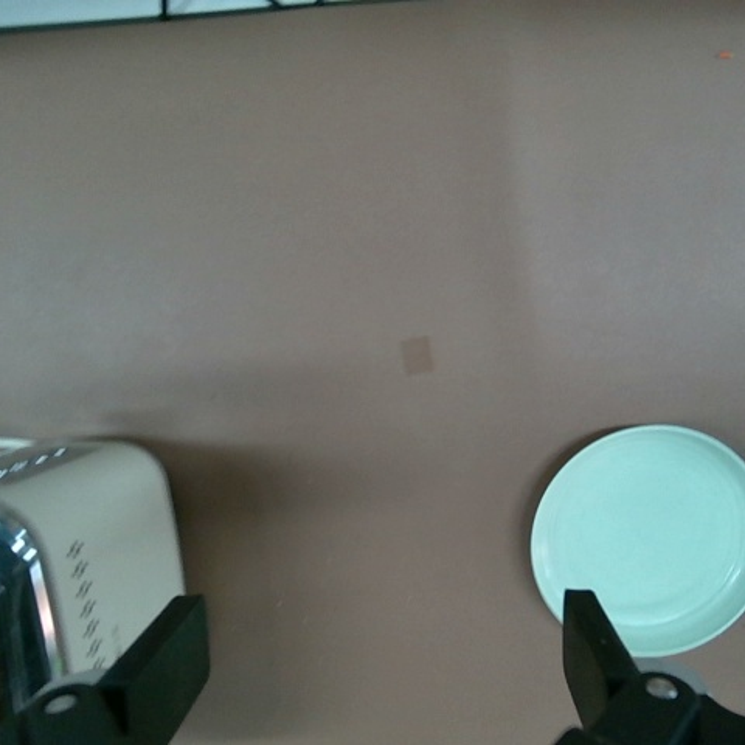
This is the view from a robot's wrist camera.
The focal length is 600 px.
How long is a straight line from the fingertips to the toaster at column 20, row 575?
Answer: About 28.6 cm.
